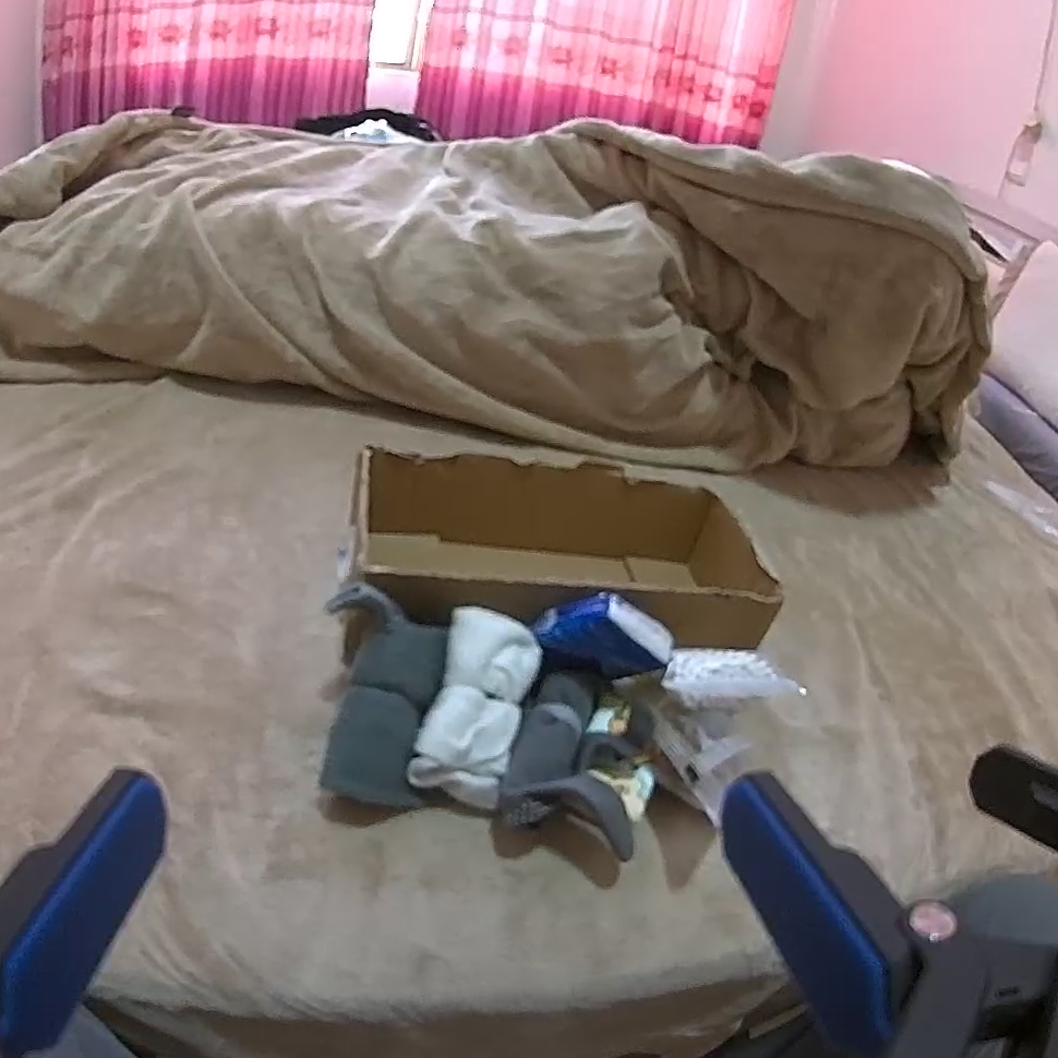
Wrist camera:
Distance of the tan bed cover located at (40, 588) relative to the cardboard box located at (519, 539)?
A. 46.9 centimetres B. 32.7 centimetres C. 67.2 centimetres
B. 32.7 centimetres

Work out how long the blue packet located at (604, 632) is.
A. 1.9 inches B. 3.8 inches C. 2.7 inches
C. 2.7 inches

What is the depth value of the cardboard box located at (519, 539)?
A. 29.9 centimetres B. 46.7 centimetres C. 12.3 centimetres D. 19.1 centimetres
B. 46.7 centimetres

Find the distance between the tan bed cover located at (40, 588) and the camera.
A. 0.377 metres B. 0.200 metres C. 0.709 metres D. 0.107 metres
A. 0.377 metres

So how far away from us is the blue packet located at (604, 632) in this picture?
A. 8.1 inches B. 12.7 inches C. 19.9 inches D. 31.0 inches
B. 12.7 inches

